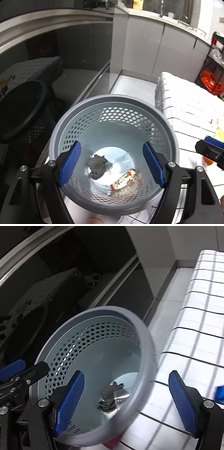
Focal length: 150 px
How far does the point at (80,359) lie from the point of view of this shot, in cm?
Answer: 39.2 centimeters
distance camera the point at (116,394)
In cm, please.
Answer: 41.3 centimeters
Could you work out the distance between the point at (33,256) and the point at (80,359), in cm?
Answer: 30.4 centimeters
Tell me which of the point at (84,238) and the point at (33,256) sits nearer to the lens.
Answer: the point at (33,256)
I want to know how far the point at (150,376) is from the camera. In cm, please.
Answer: 17.8 centimeters
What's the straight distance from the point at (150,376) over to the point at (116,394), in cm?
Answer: 26.5 centimeters
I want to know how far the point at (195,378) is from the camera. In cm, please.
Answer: 16.2 centimeters
